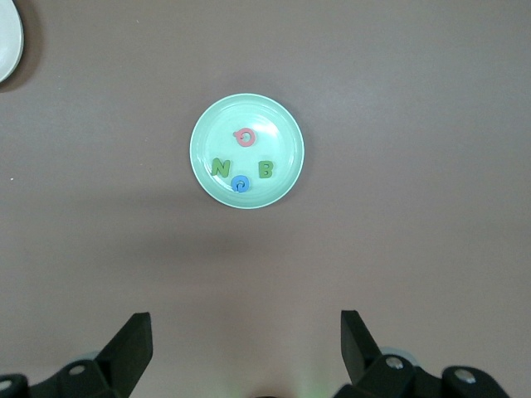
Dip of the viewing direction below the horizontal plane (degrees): 80 deg
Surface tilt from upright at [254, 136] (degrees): 89 deg
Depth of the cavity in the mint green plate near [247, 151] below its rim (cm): 2.0 cm
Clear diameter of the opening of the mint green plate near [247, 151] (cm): 18.6 cm
